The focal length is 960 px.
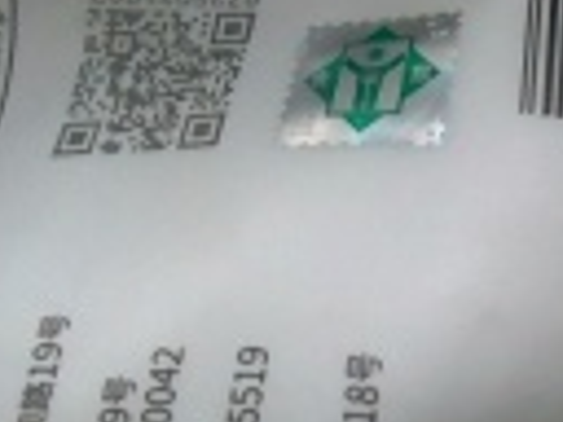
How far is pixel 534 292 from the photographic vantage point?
65 mm

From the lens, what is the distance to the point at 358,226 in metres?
0.069

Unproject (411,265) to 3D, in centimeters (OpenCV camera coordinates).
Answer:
(0.9, 0.4, 6.7)

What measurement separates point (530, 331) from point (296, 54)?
2.7 centimetres

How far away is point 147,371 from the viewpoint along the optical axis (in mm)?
70

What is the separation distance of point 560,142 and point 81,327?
3.7 cm

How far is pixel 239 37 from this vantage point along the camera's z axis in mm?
76

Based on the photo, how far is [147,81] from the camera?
0.255ft

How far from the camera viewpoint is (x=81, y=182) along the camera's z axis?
0.252 feet

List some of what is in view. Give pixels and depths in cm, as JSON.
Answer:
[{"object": "bag", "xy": [292, 178], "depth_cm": 7.2}]

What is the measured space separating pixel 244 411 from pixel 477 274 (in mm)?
19

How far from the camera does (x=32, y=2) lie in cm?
8.0

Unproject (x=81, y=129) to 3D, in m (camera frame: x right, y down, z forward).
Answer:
(-0.014, -0.006, 0.078)

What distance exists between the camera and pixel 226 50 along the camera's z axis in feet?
0.250
